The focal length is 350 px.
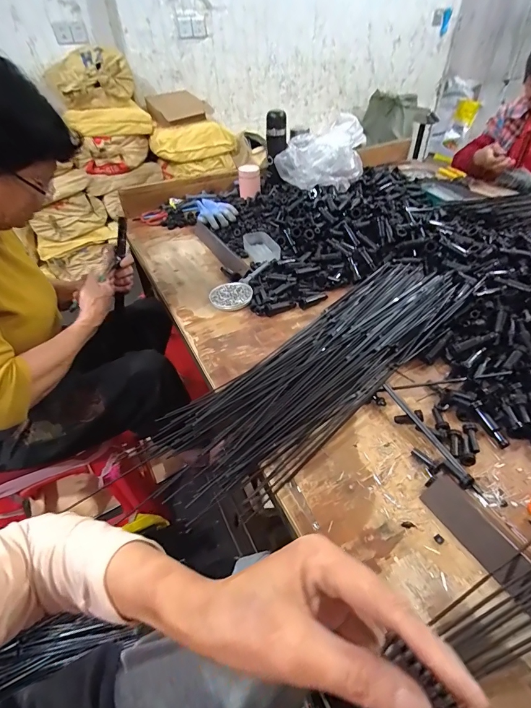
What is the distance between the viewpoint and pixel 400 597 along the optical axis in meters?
0.168

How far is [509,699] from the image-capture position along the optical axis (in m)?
0.295

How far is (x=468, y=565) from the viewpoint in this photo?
36.4 cm

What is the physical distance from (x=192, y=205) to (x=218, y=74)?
163.0 centimetres

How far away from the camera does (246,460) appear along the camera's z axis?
0.451 metres

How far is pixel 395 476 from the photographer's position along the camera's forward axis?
0.442 meters

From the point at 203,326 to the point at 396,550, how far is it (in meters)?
0.473

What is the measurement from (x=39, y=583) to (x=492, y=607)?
0.405m

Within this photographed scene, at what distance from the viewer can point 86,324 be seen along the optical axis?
660mm

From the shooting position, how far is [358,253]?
780 mm

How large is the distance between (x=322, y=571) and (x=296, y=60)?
9.361 feet

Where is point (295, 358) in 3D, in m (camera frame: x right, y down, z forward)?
(0.048, 0.006, 0.566)

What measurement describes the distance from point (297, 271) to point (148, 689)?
26.56 inches

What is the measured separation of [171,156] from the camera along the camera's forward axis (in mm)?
1856

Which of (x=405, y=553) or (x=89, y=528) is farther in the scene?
(x=405, y=553)

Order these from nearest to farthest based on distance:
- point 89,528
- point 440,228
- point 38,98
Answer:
point 89,528
point 38,98
point 440,228

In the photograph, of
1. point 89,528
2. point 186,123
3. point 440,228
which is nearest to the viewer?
point 89,528

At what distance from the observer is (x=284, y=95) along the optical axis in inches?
89.91

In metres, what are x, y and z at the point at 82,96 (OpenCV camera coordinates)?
(-0.873, -1.228, 1.683)

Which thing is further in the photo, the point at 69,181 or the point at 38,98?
the point at 69,181

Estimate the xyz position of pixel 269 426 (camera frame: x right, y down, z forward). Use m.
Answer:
(0.005, 0.099, 0.481)

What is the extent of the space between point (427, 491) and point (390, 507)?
4.8 cm
